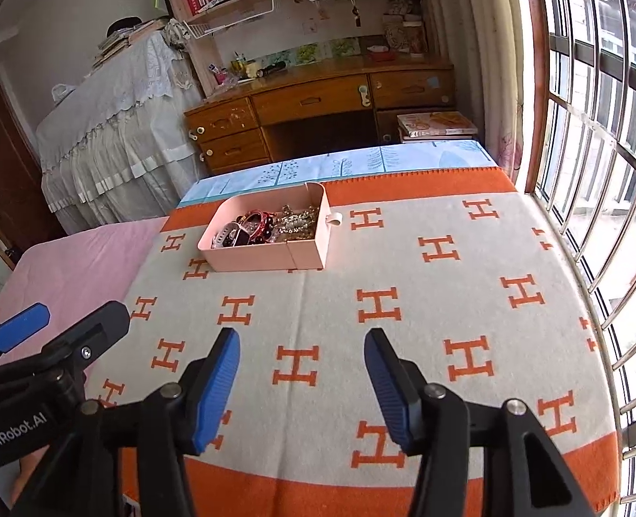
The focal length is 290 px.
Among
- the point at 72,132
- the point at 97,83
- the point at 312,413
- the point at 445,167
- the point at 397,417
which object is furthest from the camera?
the point at 72,132

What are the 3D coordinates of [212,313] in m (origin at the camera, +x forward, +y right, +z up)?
(0.355, -0.136, -0.072)

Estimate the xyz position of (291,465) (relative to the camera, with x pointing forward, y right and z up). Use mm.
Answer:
(210, -21, -183)

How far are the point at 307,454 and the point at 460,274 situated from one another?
9.92 inches

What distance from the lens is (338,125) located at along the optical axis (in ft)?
4.58

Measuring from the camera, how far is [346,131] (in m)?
1.42

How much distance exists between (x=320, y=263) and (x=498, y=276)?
0.723 ft

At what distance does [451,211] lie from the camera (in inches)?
15.18

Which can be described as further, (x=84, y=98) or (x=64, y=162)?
(x=64, y=162)

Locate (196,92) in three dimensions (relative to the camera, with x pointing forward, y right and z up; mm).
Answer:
(1285, -641, 899)

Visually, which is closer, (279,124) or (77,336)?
(77,336)

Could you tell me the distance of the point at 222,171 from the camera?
1361 mm

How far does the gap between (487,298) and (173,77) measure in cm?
155.3

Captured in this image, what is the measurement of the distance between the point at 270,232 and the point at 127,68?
1461mm

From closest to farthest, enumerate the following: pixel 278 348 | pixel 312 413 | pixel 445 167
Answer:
1. pixel 312 413
2. pixel 278 348
3. pixel 445 167

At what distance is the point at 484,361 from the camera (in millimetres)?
235

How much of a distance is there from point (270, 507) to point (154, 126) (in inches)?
57.36

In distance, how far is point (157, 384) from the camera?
292mm

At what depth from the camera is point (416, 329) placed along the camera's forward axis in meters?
0.28

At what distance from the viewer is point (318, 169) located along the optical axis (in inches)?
21.73

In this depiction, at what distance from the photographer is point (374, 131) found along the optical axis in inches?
54.86

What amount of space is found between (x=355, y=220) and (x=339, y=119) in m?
1.15
